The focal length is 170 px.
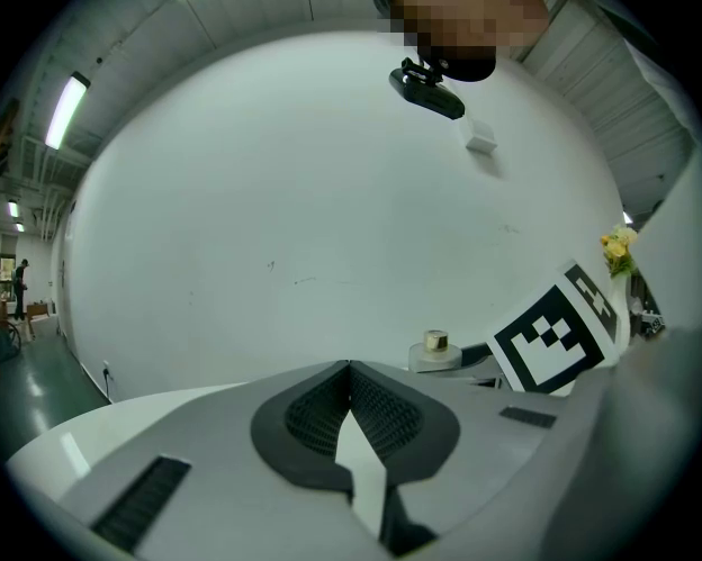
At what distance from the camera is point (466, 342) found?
342mm

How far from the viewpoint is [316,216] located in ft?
1.119

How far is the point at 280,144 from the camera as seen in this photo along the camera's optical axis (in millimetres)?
340

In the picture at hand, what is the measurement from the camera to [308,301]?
1.121ft

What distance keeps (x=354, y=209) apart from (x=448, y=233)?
0.213m

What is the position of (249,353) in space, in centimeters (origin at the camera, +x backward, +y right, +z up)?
(-34.2, -23.6, -17.1)

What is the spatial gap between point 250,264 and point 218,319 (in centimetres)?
16.1

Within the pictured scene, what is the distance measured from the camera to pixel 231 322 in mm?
342

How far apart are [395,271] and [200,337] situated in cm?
50.9

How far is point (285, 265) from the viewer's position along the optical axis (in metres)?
0.342

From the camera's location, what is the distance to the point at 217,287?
34.2 cm

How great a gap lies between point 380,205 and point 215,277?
16.41 inches

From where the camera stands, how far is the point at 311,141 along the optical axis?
0.340 metres

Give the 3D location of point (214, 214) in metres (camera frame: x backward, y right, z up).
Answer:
(-0.342, -0.343, 0.167)

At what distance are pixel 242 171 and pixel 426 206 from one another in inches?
17.96

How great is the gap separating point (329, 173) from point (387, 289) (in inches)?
11.25

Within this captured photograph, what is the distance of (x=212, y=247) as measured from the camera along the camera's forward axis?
342 millimetres

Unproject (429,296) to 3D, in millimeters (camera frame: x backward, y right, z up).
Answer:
(-341, 166, -34)
